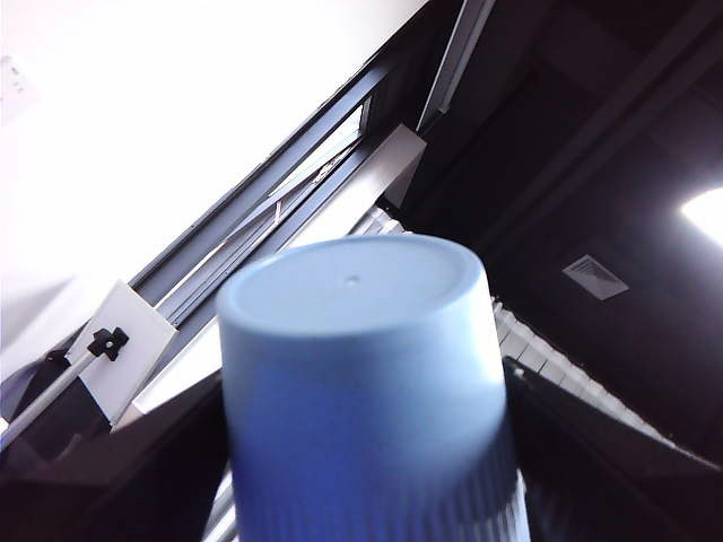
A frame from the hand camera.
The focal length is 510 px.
- Please identify which of the spot at pixel (671, 462) and the spot at pixel (223, 150) is nearest the camera.
- The spot at pixel (671, 462).
- Checking: how far is the spot at pixel (576, 470) from my camera right now? No need to be exact.
- Approx. 9 cm.
- From where this photo was taken, how far away is the spot at pixel (607, 451)? No need to be exact.
- Approx. 9 cm.
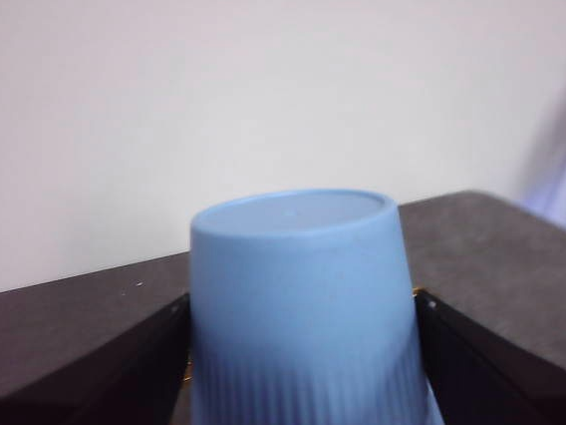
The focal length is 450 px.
- Please identify which of the spot at pixel (374, 397) and the spot at pixel (84, 67) is nearest the camera.
- The spot at pixel (374, 397).
- Checking: how far is the spot at pixel (52, 410) from my camera right now? No need to be exact.
- Approx. 7 cm.
- From where this photo was taken, how far away is the spot at pixel (169, 178)? No need to be exact.
- Approx. 68 cm.
